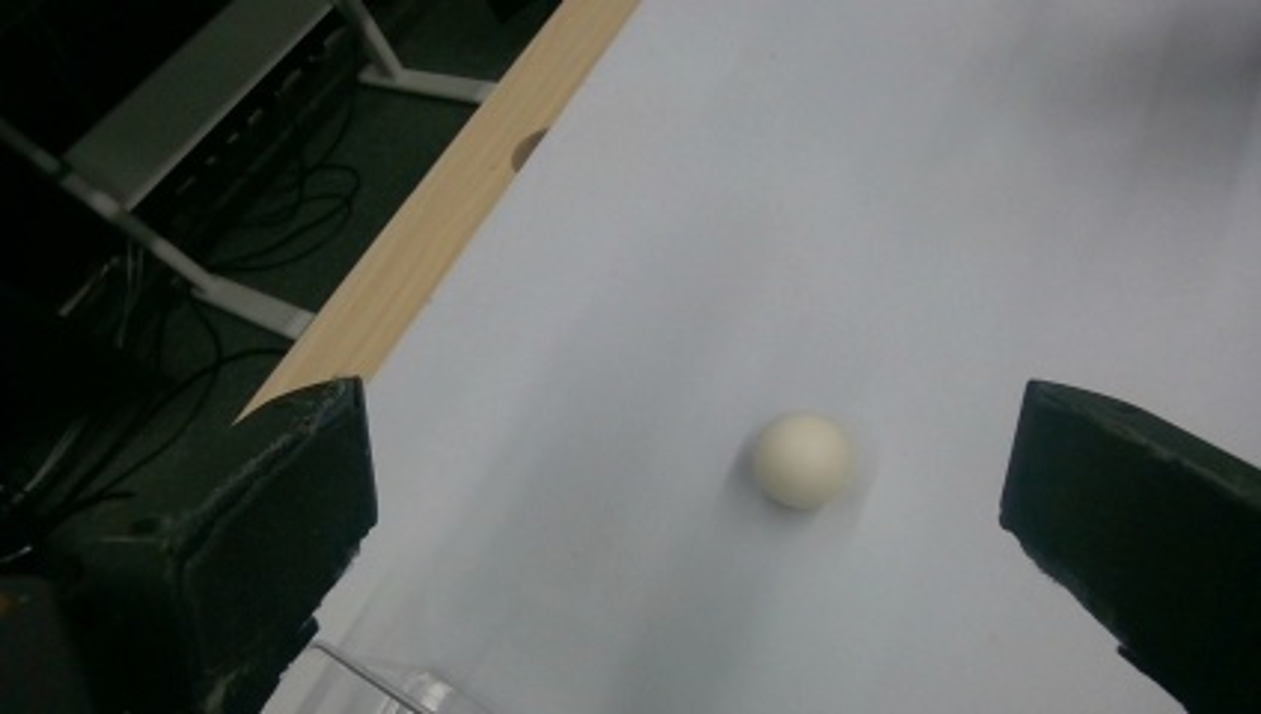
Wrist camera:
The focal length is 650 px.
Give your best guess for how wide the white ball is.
1.5 inches
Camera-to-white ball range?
10.1 inches
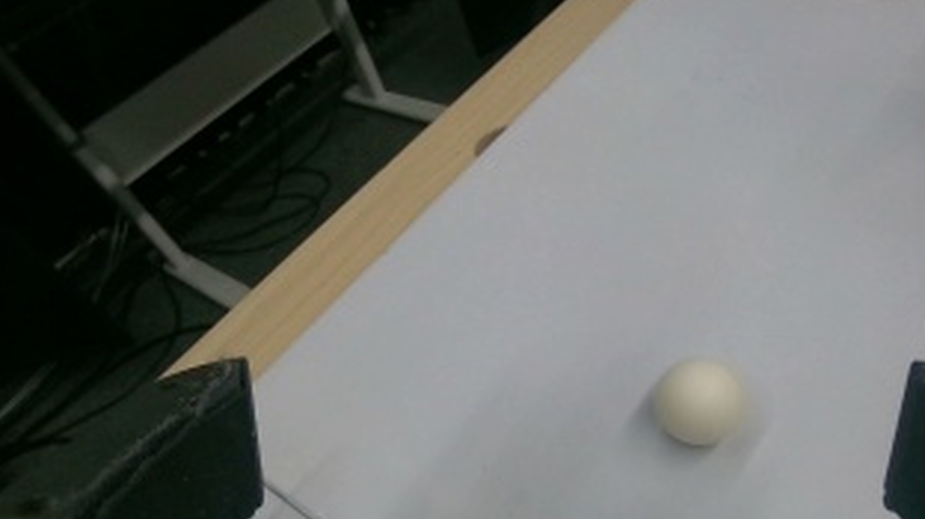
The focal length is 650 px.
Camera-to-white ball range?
11.2 inches
